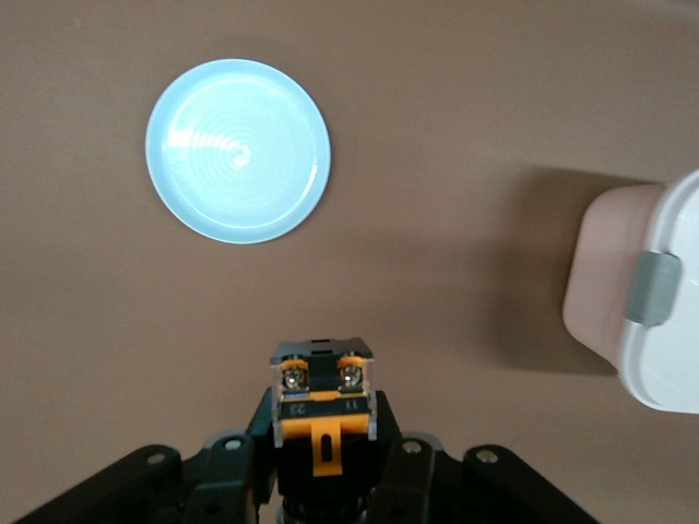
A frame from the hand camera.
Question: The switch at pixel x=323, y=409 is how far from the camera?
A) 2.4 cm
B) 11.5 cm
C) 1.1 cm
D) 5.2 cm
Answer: B) 11.5 cm

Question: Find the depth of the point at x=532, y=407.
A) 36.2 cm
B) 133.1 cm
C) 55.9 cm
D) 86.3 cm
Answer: C) 55.9 cm

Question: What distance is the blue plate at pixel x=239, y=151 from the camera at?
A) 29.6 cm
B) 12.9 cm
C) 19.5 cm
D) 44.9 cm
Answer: D) 44.9 cm

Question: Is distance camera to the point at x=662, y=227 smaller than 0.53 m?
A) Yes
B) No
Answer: A) Yes

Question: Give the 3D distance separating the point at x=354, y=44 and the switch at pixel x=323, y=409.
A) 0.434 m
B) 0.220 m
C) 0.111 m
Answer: A) 0.434 m

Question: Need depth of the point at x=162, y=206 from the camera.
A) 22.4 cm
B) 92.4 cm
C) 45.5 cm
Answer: C) 45.5 cm

